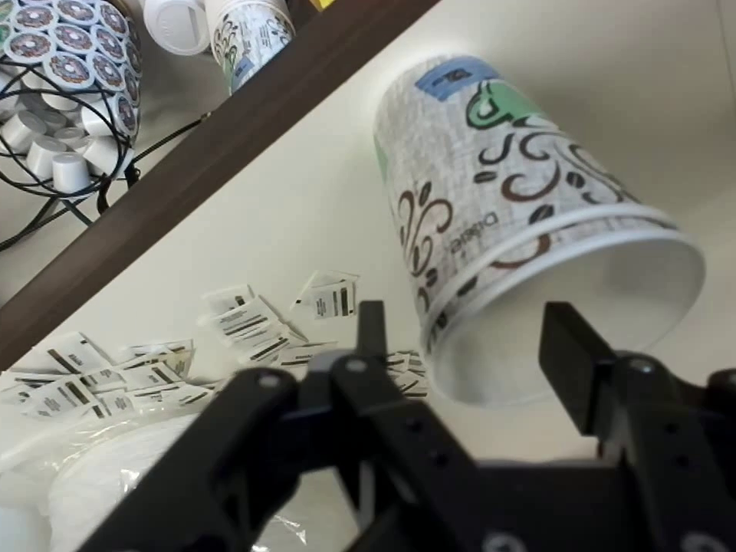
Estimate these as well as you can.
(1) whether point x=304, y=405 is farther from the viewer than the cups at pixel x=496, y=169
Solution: No.
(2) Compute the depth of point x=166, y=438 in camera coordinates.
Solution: 14.1 inches.
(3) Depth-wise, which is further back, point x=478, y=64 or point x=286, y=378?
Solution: Point x=478, y=64.
